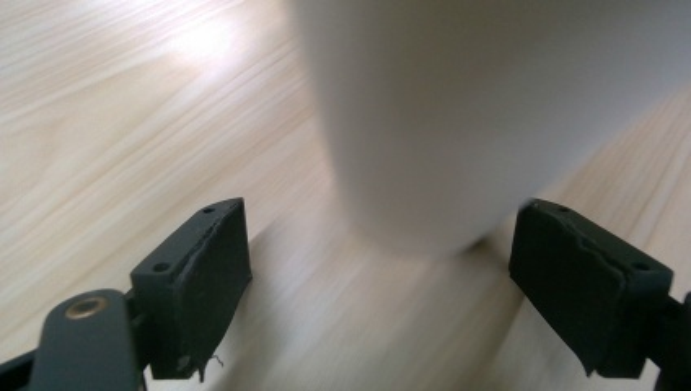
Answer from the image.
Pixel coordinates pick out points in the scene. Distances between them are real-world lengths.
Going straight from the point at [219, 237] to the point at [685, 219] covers 5.7 inches.
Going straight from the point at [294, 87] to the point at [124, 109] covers 2.6 inches.
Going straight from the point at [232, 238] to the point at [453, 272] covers 2.6 inches.
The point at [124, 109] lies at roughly 5.3 inches from the camera.
